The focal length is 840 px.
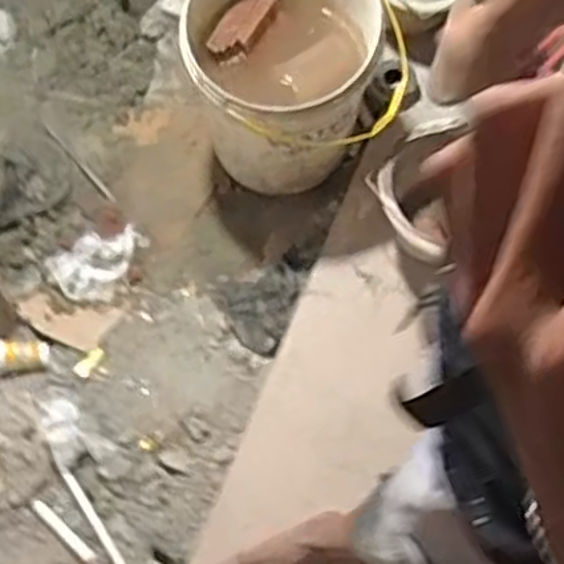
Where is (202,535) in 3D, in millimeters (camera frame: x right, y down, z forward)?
(-133, 424, 1375)

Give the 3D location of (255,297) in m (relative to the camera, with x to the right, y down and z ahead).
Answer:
(-0.050, 0.032, 1.563)

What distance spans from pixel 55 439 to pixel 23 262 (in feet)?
1.300

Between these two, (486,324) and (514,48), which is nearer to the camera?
(486,324)

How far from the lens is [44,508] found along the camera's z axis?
1.407 metres

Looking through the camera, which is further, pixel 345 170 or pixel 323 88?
pixel 345 170

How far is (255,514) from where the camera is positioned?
139.8 centimetres

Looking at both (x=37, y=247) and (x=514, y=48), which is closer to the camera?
(x=514, y=48)

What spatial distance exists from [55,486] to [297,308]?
20.98 inches

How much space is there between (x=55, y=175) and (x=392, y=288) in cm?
69.9

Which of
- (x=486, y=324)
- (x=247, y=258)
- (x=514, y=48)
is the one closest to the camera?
(x=486, y=324)

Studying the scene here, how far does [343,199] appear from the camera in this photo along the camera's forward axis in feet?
5.314

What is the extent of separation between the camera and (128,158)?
5.447ft

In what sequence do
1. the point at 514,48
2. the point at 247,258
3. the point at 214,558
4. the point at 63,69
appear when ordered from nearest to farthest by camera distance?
1. the point at 514,48
2. the point at 214,558
3. the point at 247,258
4. the point at 63,69

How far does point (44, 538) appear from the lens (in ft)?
4.594

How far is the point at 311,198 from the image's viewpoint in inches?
63.79

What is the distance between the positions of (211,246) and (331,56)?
398mm

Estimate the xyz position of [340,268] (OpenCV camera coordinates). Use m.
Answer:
(0.105, -0.021, 1.566)

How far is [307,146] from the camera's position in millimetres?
1410

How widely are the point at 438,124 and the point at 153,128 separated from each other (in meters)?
0.558

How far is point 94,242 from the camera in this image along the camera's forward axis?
1.602 meters

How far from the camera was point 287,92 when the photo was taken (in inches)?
57.58

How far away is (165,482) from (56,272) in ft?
1.472
